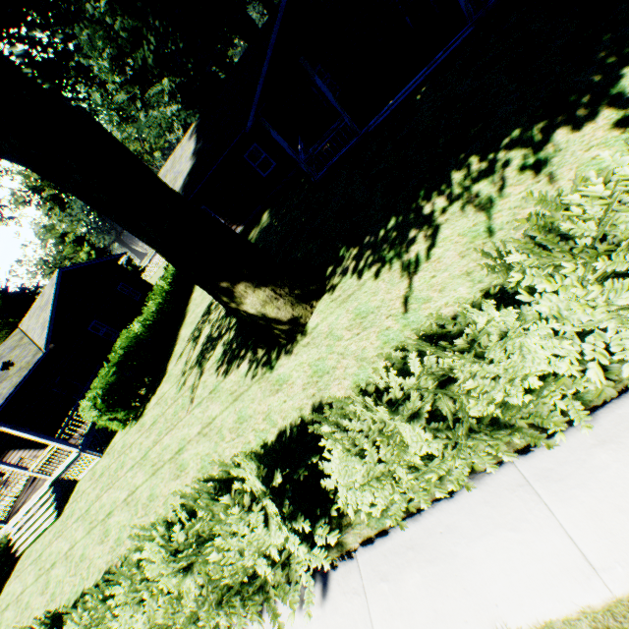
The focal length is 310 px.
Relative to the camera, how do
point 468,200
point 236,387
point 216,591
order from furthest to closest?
point 236,387 → point 468,200 → point 216,591

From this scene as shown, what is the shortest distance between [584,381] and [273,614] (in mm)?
4609

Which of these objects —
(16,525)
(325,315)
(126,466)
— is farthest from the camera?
(16,525)

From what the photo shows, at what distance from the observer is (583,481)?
2844mm

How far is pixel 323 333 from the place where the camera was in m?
7.27

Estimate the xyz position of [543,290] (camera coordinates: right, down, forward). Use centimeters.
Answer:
(265, -28, 363)

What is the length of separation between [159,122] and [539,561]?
213ft

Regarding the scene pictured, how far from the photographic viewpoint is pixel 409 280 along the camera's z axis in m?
6.16

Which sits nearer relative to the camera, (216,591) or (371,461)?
(371,461)

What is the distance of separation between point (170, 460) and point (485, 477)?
8.96 m

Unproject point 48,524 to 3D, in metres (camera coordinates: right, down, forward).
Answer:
(-12.07, 9.52, 14.27)

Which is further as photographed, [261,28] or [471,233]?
[261,28]

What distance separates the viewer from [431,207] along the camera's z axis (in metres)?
6.94

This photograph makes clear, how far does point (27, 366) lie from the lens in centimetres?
1488

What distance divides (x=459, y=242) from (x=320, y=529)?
16.9 ft

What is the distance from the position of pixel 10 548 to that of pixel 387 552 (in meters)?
22.4

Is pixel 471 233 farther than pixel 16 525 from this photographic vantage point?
No

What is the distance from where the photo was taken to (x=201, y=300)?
17.8 m

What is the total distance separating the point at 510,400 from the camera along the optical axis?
10.8 ft

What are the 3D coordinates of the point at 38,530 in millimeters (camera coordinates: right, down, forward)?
(-13087, 10241, 14930)

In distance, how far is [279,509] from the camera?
13.4ft

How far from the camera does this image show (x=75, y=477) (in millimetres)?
15312

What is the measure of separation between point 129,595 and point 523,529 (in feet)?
17.2
